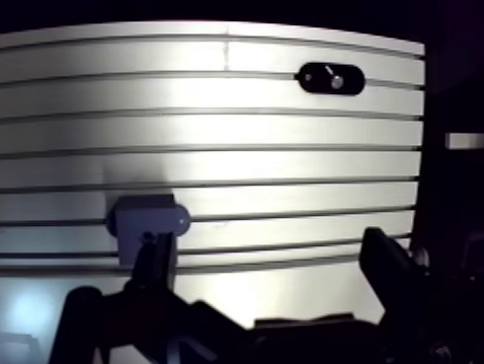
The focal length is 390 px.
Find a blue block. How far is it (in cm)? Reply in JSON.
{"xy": [145, 225], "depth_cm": 47.4}
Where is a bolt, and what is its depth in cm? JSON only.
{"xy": [337, 79], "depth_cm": 47.3}
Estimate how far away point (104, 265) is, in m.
0.556
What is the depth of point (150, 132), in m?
0.514
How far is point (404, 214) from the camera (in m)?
0.588
